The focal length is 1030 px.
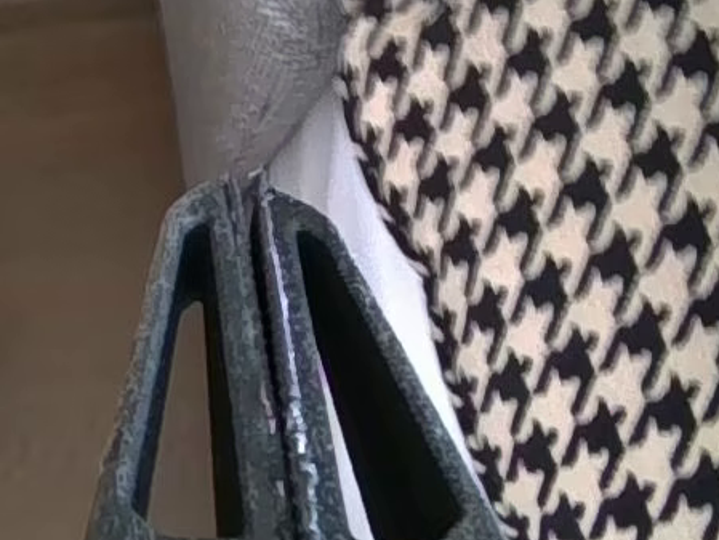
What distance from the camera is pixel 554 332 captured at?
1.075 feet

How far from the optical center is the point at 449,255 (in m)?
0.33

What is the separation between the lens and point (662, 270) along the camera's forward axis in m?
0.33

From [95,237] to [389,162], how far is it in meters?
0.66

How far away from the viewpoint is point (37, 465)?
88.0 centimetres

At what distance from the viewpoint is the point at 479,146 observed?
1.090 ft

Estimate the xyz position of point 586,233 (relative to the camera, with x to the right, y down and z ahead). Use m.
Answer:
(0.066, -0.011, 0.331)

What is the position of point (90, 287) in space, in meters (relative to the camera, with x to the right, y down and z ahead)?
(-0.249, 0.016, 0.928)

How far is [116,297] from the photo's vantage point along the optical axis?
3.060 feet

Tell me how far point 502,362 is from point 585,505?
1.93 inches

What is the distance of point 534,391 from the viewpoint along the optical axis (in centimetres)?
32.6

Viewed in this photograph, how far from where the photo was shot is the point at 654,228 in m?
0.33

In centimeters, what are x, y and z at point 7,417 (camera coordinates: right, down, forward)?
(-31.5, 13.3, 88.7)

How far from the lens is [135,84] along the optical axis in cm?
97.8
